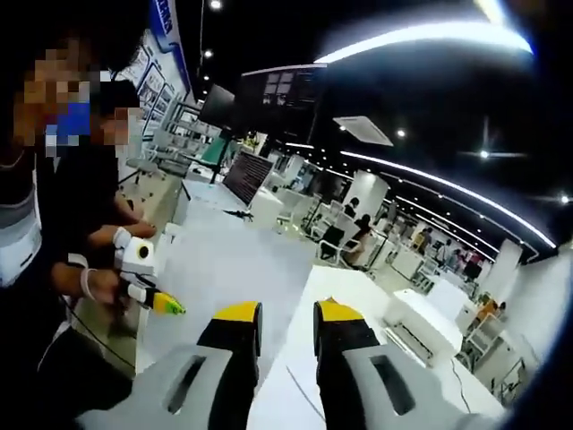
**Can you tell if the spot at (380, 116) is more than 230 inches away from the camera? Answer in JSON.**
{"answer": false}

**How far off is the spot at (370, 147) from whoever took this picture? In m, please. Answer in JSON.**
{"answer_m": 4.332}

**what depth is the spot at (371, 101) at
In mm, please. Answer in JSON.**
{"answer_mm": 2424}

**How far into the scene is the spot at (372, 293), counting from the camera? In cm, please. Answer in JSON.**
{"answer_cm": 91.3}

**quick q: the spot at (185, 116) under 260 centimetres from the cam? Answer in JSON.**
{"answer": false}

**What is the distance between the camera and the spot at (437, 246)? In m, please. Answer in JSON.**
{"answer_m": 4.567}

